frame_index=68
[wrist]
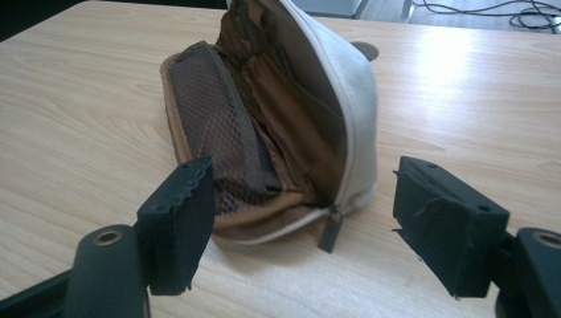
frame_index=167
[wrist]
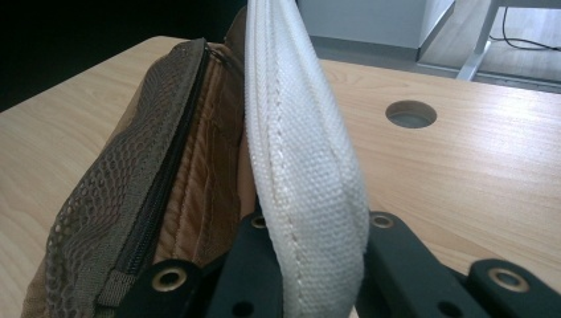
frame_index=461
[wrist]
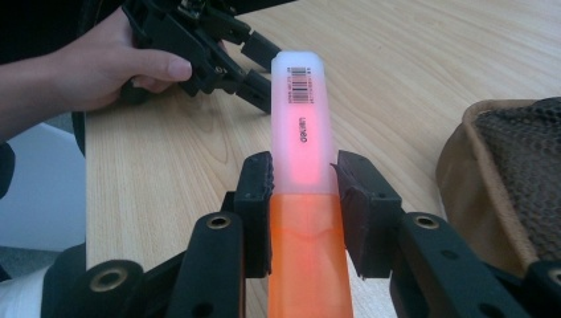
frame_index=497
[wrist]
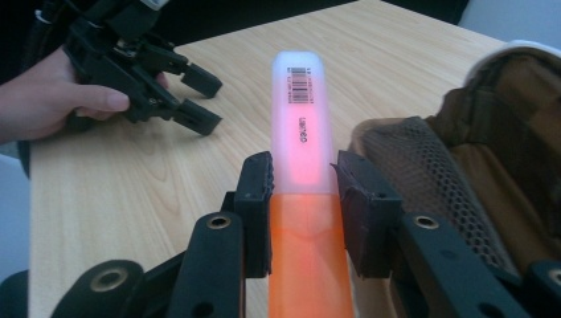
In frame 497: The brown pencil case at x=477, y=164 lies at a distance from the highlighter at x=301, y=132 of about 7 inches.
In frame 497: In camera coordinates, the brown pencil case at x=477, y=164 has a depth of 8 inches.
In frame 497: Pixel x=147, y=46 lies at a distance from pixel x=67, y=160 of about 5 inches.
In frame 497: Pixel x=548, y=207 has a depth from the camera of 7 inches.
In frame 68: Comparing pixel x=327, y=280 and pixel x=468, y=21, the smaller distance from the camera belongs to pixel x=327, y=280.
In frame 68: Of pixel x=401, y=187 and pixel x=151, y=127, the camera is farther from pixel x=151, y=127.
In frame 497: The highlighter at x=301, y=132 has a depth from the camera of 4 inches.
